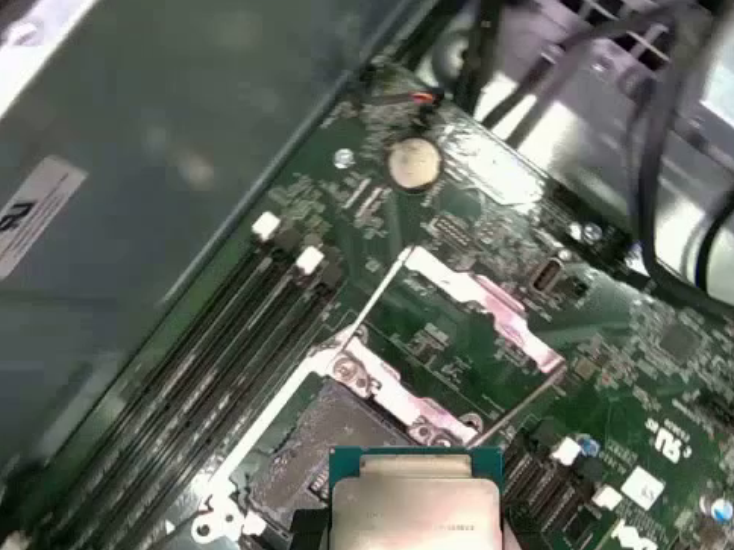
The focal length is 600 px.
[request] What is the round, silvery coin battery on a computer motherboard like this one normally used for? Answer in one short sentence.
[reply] It keeps the clock and basic settings powered when the computer is off.
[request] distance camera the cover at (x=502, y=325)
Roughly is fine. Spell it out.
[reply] two hundred thirty-three millimetres
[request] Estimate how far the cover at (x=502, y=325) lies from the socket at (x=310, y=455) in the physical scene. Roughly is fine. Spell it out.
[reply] eighty-nine millimetres
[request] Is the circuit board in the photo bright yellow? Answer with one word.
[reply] No
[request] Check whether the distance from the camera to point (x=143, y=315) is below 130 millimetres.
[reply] no
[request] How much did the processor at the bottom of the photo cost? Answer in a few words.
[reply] Can't tell from the photo.
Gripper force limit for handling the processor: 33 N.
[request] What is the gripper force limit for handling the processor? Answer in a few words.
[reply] 33 N
